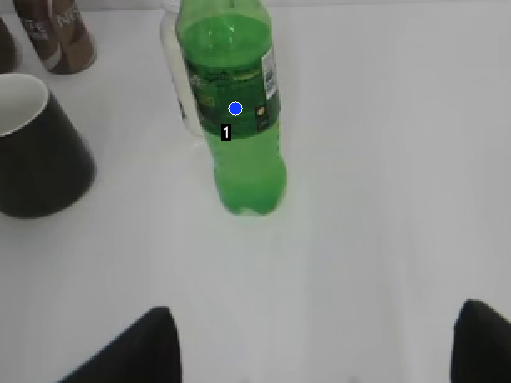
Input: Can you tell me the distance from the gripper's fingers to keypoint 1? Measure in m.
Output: 0.239 m.
